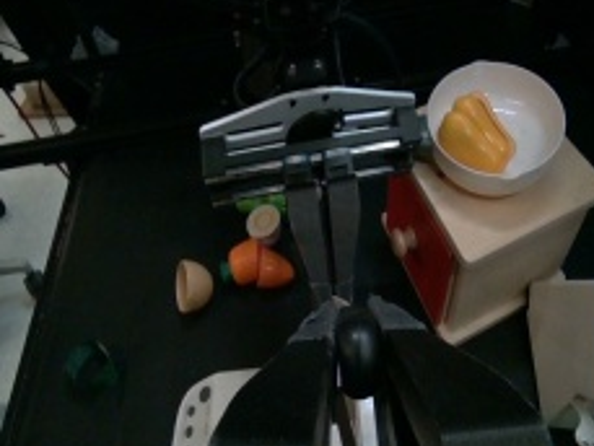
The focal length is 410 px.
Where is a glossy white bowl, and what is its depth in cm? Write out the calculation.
Position in the image: (522, 99)
Endpoints: (429, 129), (564, 129)
Size in pixels = 564 - 429 = 135 px
Real size ~ 11.1 cm
Distance = focal length * real size / size in pixels = 410 * 11.1 / 135 = 33.7 cm
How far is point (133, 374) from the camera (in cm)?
40.3
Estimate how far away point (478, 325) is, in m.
0.402
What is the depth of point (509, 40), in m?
0.637
